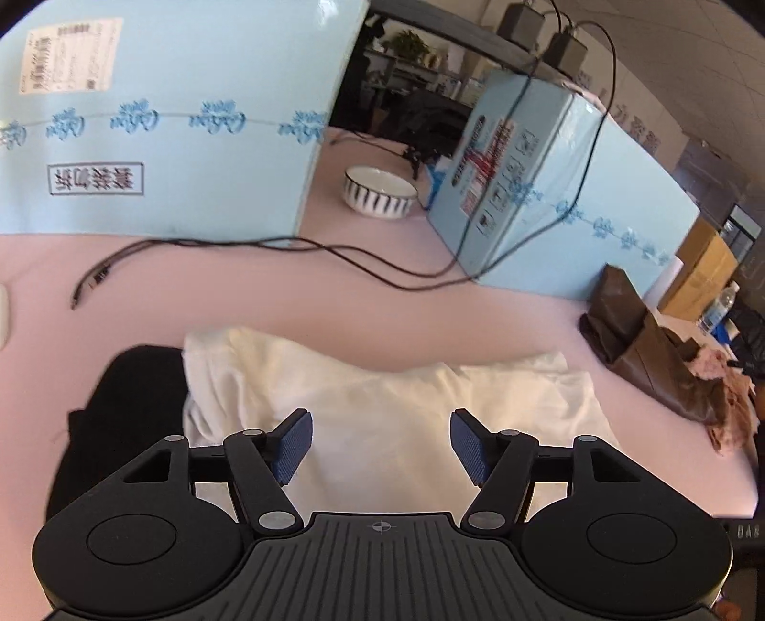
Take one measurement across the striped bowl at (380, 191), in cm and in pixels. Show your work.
True size ≈ 10.3 cm
Opposite edges: (343, 183), (412, 205)
Size in the image = √((412 - 343)² + (205 - 183)²) = 72 px
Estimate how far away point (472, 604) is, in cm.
3.8
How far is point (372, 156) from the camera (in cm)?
75.7
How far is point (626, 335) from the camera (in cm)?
47.3
